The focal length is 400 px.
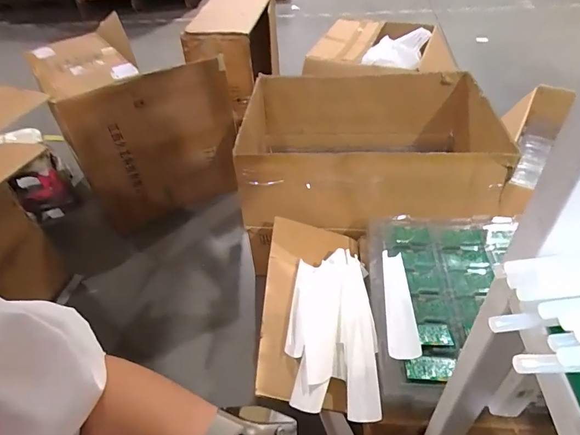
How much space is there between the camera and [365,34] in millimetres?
1995

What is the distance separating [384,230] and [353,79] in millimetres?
540

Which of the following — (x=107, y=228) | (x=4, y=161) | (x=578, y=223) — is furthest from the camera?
(x=107, y=228)

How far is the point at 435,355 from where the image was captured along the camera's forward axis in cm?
75.6

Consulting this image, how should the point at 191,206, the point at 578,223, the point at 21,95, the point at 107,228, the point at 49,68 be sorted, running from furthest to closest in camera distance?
the point at 191,206 → the point at 107,228 → the point at 49,68 → the point at 21,95 → the point at 578,223

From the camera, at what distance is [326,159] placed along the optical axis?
1015 millimetres

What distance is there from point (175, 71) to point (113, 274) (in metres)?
0.75

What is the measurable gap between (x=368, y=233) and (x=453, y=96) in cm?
58.9

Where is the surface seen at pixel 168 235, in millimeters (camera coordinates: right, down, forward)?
(-461, 67, 1493)

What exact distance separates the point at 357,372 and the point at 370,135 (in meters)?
0.95

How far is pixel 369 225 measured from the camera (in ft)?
3.52

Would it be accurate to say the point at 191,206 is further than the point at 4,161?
Yes

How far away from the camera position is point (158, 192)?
55.70 inches

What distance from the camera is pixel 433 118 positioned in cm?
137.7

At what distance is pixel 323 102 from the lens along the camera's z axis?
1.39 metres

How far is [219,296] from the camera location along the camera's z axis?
1281 millimetres

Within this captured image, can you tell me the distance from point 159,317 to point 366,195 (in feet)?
2.62

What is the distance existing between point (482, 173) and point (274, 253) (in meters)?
0.56

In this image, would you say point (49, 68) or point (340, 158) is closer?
point (340, 158)

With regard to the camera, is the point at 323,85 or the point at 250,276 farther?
the point at 250,276

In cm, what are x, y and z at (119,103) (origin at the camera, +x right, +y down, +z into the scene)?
(-50.7, -34.0, 117.4)

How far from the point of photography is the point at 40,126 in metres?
1.58

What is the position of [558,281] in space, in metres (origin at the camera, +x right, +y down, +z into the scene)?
(0.194, 0.047, 0.286)
